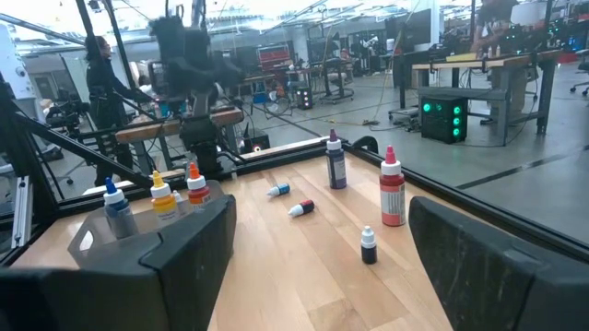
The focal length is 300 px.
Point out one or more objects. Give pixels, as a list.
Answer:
- person [97, 63]

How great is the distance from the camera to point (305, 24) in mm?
4416

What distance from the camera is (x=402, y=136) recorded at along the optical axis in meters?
3.50

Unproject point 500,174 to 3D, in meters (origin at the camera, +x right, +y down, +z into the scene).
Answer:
(1.603, 0.072, 2.303)

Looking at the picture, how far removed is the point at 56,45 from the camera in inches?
131.42

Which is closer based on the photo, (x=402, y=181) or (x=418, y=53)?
(x=402, y=181)

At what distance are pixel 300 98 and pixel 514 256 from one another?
476.0 centimetres

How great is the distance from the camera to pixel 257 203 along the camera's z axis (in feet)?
1.94

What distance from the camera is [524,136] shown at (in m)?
2.96

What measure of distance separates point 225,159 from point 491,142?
3040 millimetres

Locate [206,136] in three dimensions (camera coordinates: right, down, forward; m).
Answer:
(-0.207, -0.068, 0.704)

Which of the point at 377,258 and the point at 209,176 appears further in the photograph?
the point at 209,176

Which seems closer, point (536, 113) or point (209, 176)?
point (209, 176)

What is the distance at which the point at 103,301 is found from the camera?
44 mm

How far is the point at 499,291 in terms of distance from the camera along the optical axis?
6.6 centimetres

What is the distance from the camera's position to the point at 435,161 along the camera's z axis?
270.6 cm

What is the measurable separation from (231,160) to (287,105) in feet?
13.20

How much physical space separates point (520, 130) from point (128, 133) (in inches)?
144.73
